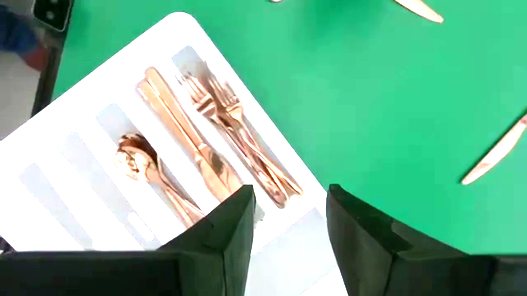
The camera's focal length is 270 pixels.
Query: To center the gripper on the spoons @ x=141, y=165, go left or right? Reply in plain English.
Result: Left, no doubt.
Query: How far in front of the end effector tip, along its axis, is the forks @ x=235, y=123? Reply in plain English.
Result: About 210 mm along the axis.
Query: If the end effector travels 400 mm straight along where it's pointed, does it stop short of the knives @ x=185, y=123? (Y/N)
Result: N
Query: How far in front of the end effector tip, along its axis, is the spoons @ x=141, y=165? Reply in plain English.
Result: Approximately 185 mm.
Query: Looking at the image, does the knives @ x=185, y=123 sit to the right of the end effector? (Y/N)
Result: N
